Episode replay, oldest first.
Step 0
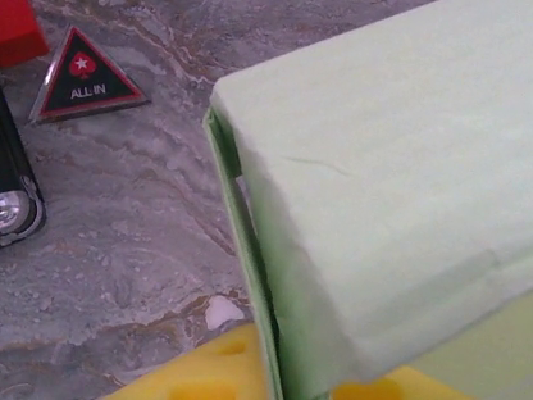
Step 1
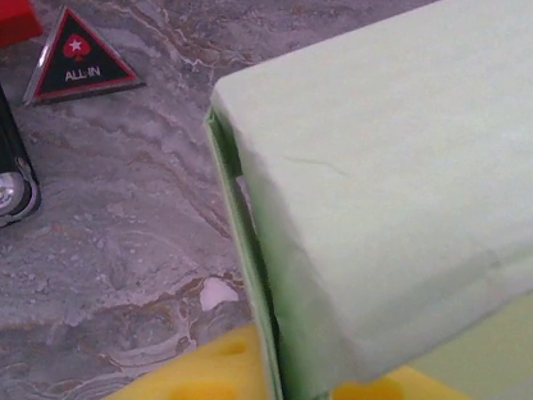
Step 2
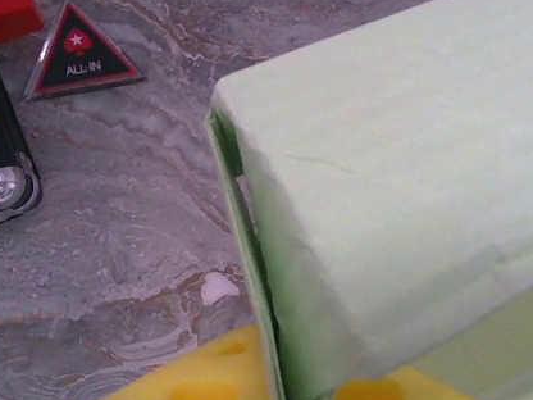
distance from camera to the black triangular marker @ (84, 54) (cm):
29
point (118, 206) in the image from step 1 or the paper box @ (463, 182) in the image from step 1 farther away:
point (118, 206) in the image from step 1
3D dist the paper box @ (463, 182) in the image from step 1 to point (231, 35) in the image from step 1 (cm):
28
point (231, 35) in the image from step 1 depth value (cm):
32
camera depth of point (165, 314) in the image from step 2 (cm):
29
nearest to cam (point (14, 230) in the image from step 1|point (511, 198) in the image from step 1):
point (511, 198) in the image from step 1
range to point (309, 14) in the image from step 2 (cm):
33
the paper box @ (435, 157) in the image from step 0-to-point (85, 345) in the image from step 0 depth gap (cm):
21
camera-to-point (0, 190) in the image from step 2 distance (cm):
23
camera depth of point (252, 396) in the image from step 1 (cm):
7
